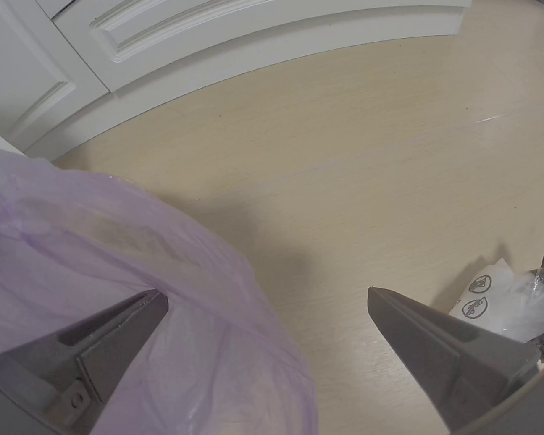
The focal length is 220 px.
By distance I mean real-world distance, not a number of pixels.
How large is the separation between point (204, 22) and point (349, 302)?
438 millimetres

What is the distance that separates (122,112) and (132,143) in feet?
0.305

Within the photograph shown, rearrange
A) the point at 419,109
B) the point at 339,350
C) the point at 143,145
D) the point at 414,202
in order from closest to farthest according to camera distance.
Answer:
the point at 339,350 → the point at 414,202 → the point at 419,109 → the point at 143,145

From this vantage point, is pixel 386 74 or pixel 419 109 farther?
pixel 386 74

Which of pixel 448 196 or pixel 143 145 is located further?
pixel 143 145

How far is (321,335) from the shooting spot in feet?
0.695

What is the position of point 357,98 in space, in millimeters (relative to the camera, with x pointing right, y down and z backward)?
(138, -183, -299)

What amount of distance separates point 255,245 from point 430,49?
1.693ft

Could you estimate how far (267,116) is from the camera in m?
0.320

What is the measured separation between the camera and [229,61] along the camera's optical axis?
0.338 metres

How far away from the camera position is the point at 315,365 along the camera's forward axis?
7.97 inches

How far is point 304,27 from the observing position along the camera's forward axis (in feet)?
0.974

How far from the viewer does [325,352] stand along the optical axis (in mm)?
205

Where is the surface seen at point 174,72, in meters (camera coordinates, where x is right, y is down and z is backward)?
(-0.184, -0.268, -0.330)

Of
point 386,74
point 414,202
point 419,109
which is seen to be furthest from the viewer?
point 386,74

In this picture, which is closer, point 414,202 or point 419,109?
point 414,202

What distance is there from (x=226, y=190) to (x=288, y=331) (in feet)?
0.621

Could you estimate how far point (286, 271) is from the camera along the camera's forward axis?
0.241 metres

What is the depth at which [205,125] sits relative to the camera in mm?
341

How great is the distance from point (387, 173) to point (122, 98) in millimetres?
498

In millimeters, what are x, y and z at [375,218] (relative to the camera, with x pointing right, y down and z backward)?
(119, 4, -238)

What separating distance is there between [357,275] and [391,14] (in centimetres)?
46.9

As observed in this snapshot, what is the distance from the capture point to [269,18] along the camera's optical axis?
0.267 m
